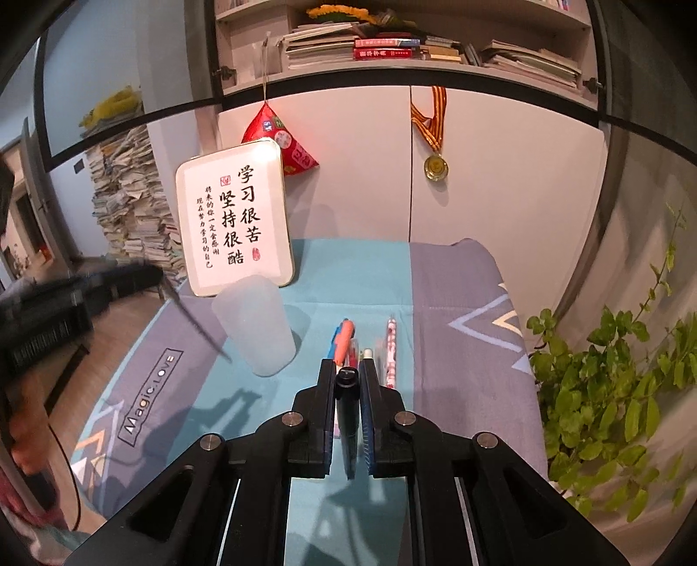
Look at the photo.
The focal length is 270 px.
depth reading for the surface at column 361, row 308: 37.4 centimetres
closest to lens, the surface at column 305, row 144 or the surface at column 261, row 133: the surface at column 261, row 133
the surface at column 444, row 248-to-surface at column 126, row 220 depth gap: 50.7 centimetres
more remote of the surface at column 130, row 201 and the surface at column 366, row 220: the surface at column 130, row 201
